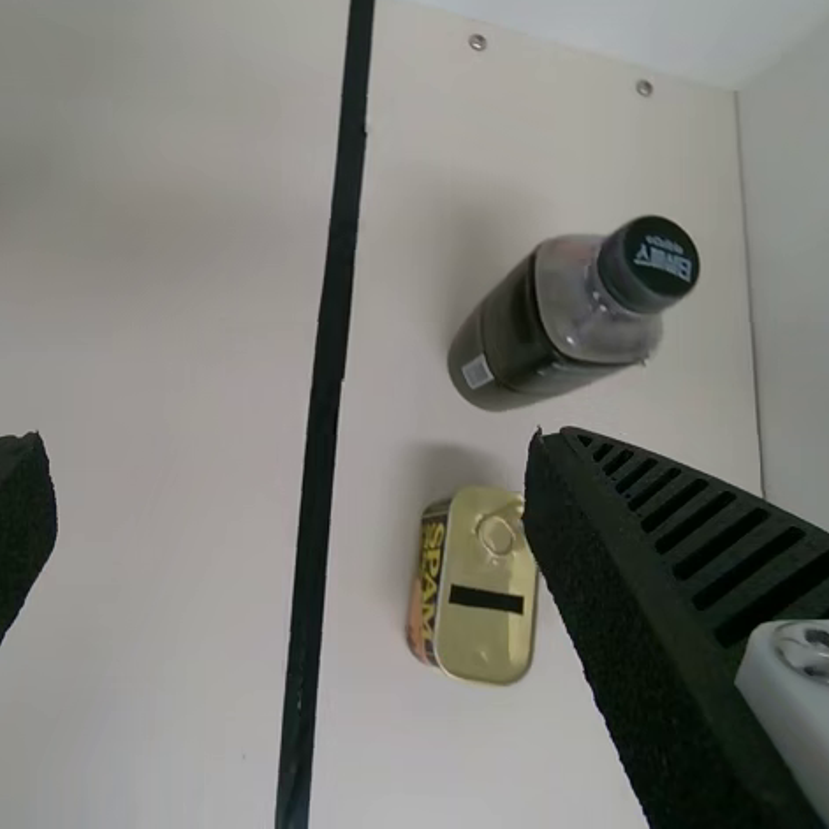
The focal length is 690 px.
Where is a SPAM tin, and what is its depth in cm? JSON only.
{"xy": [488, 636], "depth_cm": 35.6}
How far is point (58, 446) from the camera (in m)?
0.37
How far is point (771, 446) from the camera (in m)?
0.47
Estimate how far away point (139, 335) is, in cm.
39.6
